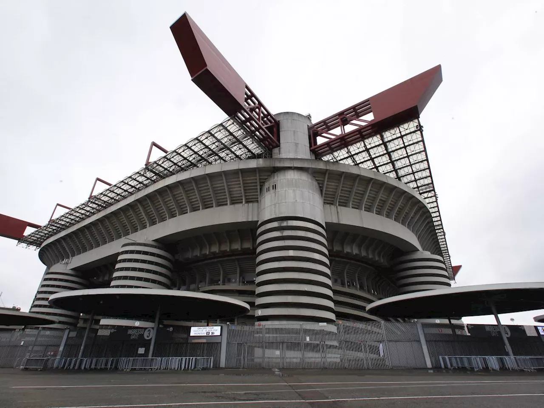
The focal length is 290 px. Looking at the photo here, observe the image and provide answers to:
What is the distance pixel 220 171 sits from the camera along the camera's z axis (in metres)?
31.5

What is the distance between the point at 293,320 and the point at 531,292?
619 inches

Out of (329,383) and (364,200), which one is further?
(364,200)

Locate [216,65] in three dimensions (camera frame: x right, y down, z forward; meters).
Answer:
(-4.71, -11.70, 24.08)

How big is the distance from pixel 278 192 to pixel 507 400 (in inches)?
929

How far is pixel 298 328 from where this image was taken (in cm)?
1917

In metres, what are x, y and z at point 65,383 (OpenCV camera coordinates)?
(-7.52, 6.56, 10.41)

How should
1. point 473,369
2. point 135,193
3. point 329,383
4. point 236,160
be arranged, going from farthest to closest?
1. point 135,193
2. point 236,160
3. point 473,369
4. point 329,383

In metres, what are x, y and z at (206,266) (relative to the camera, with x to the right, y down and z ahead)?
(-8.85, 8.39, 38.47)

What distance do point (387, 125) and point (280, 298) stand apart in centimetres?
1993

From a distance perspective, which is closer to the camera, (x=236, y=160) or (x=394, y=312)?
(x=394, y=312)

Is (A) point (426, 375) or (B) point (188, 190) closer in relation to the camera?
(A) point (426, 375)

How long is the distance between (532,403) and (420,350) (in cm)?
1185

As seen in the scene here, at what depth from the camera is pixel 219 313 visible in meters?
23.2

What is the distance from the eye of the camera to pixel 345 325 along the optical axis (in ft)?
64.3

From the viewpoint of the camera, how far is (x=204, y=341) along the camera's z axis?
61.0 feet

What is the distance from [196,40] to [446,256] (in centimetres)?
7271

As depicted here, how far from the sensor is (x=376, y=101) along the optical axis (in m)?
30.0

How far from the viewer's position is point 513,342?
18719mm

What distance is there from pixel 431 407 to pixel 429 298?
13.1 m

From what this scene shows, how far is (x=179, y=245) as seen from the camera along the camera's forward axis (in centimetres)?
3806

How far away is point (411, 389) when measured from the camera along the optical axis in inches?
363

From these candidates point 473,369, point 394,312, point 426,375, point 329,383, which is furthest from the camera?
point 394,312
